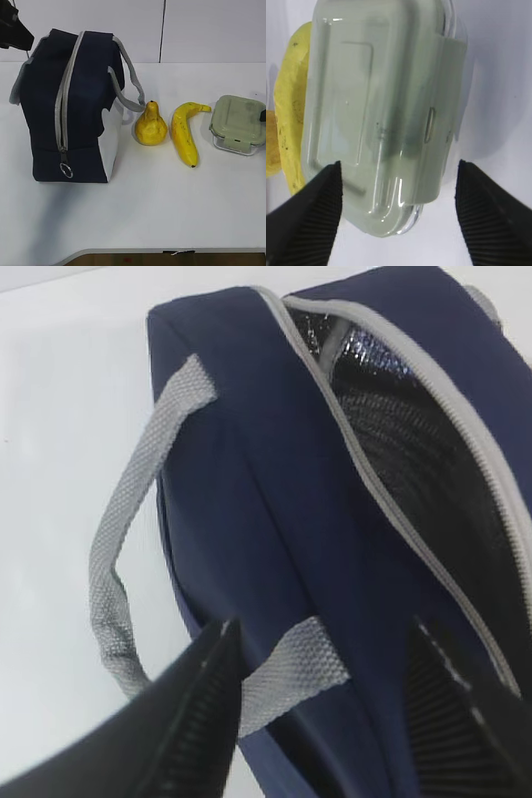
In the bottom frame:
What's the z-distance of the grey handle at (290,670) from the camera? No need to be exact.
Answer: From the lens, the grey handle at (290,670) is about 6 in away.
